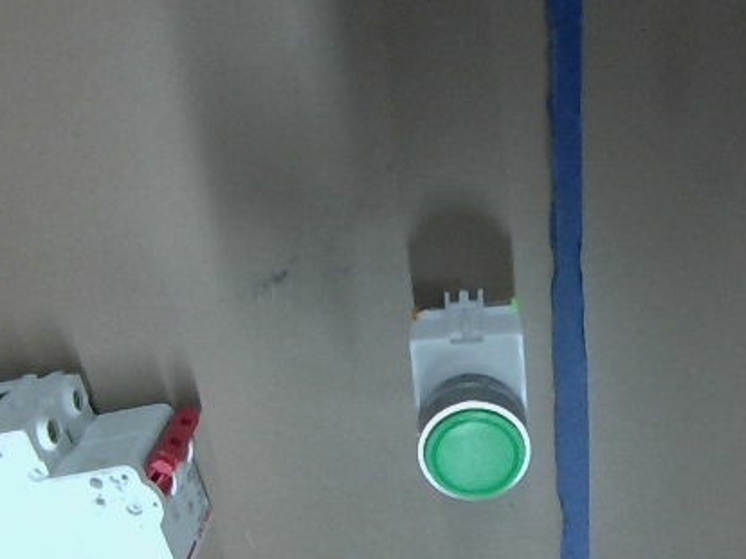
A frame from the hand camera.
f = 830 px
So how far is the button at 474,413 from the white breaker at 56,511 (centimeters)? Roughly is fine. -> 12 cm
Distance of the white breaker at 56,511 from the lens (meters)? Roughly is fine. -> 0.22 m
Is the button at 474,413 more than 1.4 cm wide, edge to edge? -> Yep
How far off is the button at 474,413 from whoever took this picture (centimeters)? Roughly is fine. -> 19 cm
